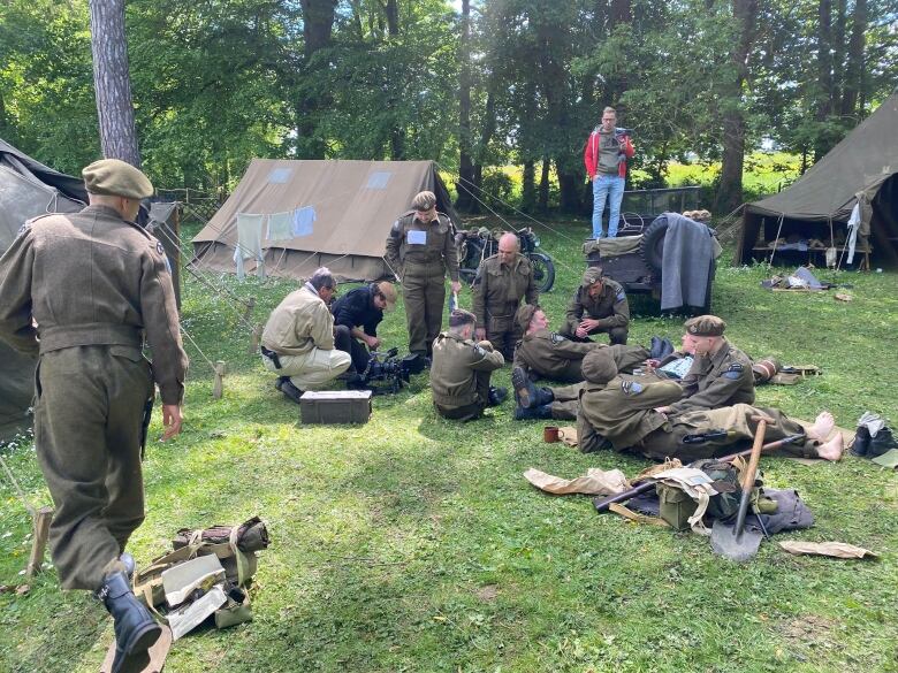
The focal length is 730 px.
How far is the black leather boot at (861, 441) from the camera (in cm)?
468.8
